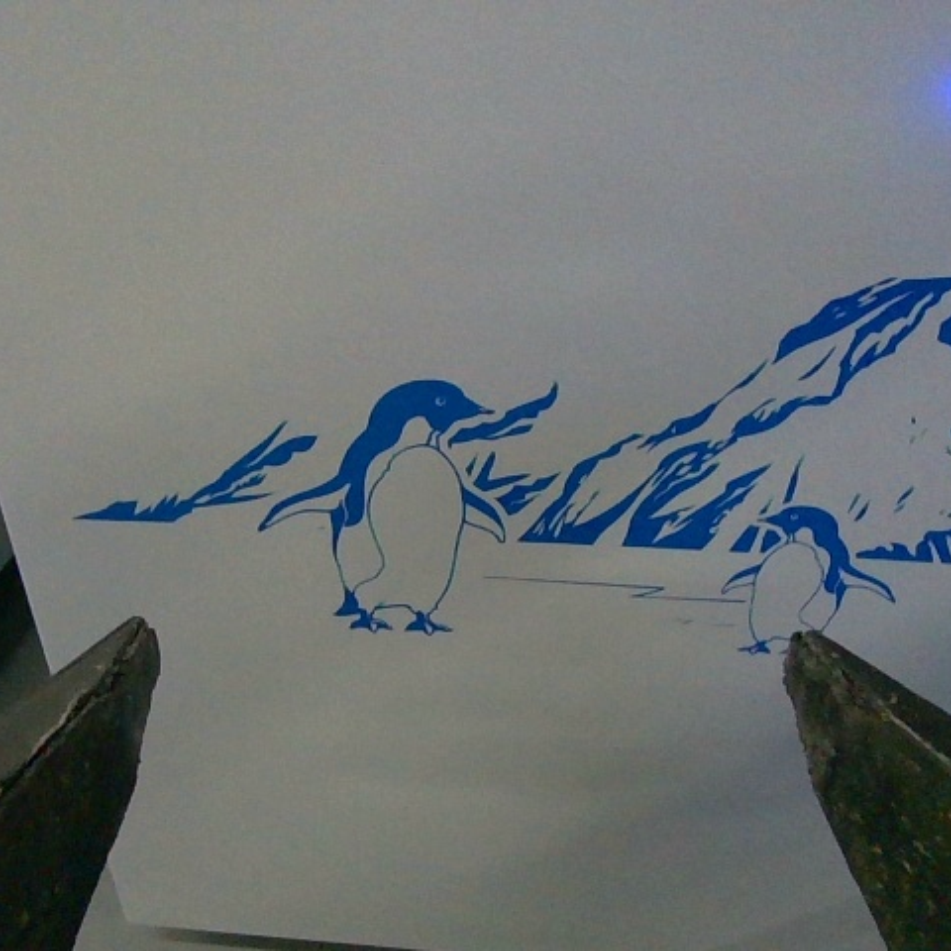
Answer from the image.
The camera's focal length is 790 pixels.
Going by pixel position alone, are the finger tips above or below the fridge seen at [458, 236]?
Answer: below
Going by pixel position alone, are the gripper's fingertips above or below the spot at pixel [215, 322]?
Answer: below
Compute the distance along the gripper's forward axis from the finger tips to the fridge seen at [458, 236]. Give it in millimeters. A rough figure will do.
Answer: about 200 mm
